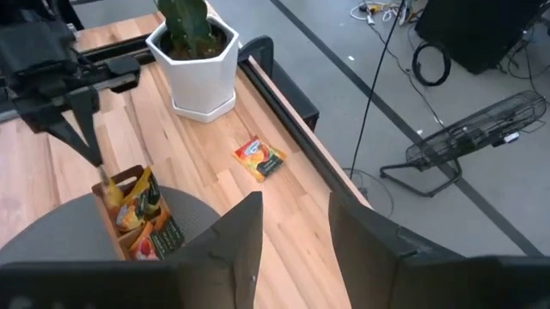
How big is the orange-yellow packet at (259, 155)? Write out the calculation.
Real span ≈ 7.0 cm
Edge pixels: (247, 143), (274, 170)
Apparent span = √((274 - 247)² + (170 - 143)²) = 38 px
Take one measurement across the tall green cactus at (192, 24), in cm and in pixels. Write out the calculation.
Real span ≈ 5.9 cm
Edge pixels: (170, 31), (207, 21)
Apparent span = √((207 - 170)² + (31 - 21)²) = 38 px
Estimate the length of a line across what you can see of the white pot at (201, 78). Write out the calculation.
Real span ≈ 12.4 cm
Edge pixels: (167, 80), (237, 51)
Apparent span = √((237 - 167)² + (80 - 51)²) = 76 px
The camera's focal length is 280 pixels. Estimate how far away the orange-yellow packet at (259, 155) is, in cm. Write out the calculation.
Distance = focal length × real span / apparent span = 280 × 7.0 / 38 = 51.6 cm
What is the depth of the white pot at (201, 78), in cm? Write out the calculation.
Distance = focal length × real span / apparent span = 280 × 12.4 / 76 = 45.7 cm
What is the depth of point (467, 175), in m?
1.486
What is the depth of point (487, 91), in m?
1.847
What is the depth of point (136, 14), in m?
2.047
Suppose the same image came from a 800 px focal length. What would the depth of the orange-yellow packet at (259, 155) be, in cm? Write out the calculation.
Distance = focal length × real span / apparent span = 800 × 7.0 / 38 = 147.4 cm
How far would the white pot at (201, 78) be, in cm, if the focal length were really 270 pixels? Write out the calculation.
Distance = focal length × real span / apparent span = 270 × 12.4 / 76 = 44.1 cm
